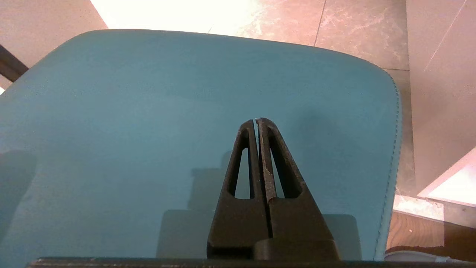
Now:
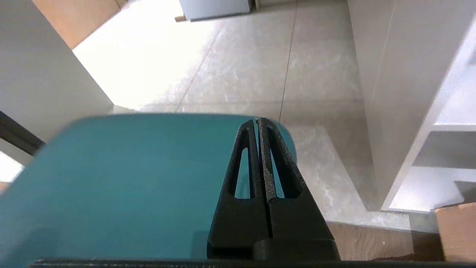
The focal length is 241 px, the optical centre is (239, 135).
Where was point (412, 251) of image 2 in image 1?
[442, 243]
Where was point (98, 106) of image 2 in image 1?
hidden
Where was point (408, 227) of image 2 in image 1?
[441, 217]
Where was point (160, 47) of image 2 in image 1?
out of view
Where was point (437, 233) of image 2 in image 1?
[473, 227]
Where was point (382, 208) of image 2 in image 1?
[419, 194]
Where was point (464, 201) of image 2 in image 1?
out of view
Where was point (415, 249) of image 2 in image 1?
[446, 241]
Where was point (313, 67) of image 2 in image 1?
[350, 26]
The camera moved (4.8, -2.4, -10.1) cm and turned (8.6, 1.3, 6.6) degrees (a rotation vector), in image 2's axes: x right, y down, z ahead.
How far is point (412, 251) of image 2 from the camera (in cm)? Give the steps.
Same point in image 1: (442, 243)
Lens distortion: small
Corrected for the turn = (442, 243) rotated by (-8.6, -1.3, -6.6) degrees = (461, 261)
Disparity in x = 461 - 412 = 49 px
Pixels from centre = 461 - 239 = 222 px
Depth = (focal length × move right - pixels from centre × move ahead) / disparity = (241 × 4.8 - 222 × (-10.1)) / 49 = (1156.8 - (-2242.2)) / 49 = 3399 / 49 = 69.4 cm
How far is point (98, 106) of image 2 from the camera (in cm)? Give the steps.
Same point in image 1: hidden, so can't triangulate
Estimated depth ≈ 142.3 cm
